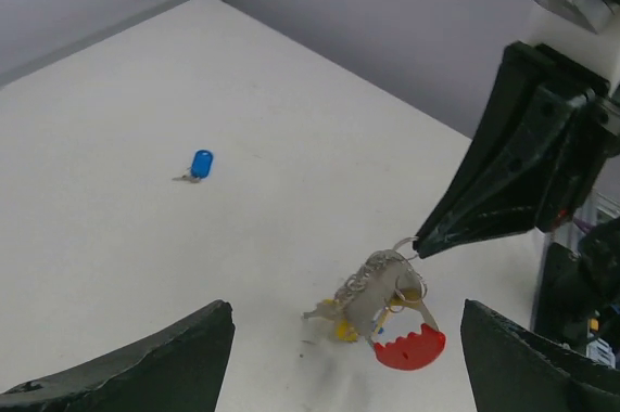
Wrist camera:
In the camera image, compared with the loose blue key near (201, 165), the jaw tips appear lower.
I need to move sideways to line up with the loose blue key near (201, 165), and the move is 18 centimeters left.
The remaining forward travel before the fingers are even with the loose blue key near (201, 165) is 33 centimeters.
